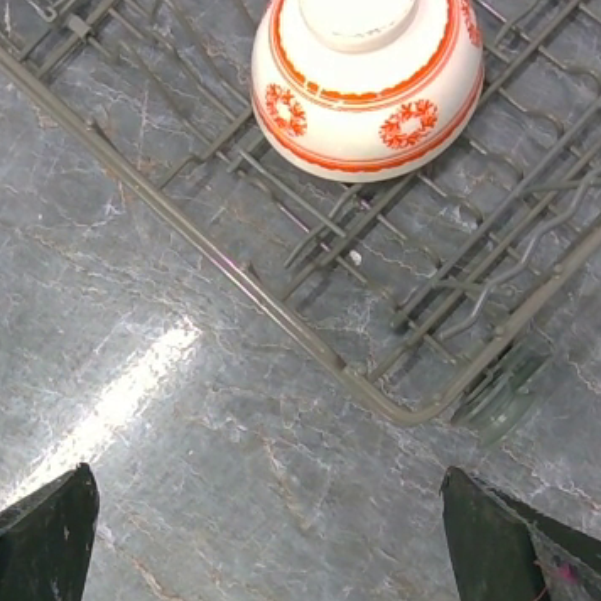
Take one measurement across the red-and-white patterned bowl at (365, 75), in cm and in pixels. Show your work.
Physical span ≈ 10.6 cm
Opposite edges: (252, 86), (481, 86)
Span in pixels = 481 − 252 = 229 px
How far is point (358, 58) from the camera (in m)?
0.275
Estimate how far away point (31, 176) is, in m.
0.352
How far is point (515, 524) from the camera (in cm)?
10.8
